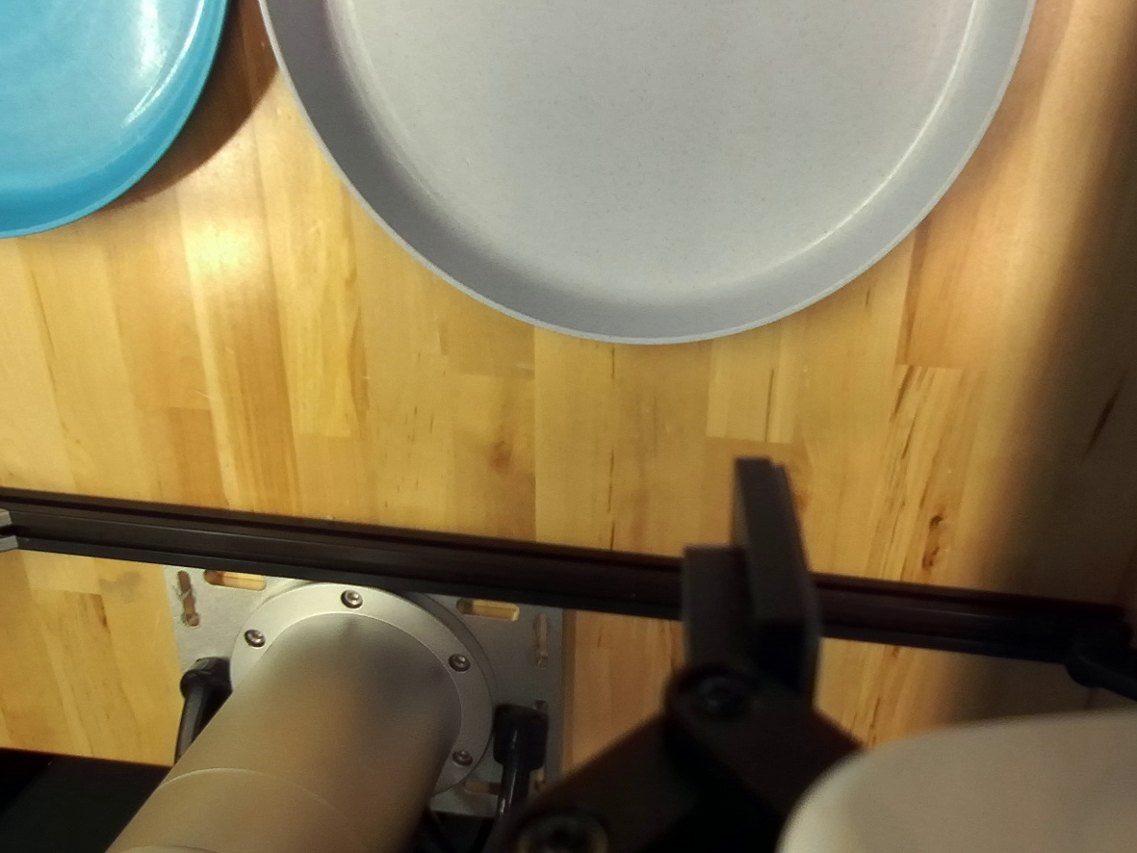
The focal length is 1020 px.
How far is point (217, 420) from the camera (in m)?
0.439
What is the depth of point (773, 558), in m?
0.119
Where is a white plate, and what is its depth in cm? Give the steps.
Location: (643, 164)
Opposite edges: (343, 171), (958, 171)
Span in pixels = 958 - 343 = 615 px
True span ≈ 21.3 cm
Depth = focal length * true span / span in pixels = 1020 * 21.3 / 615 = 35.3 cm
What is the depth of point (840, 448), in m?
0.412
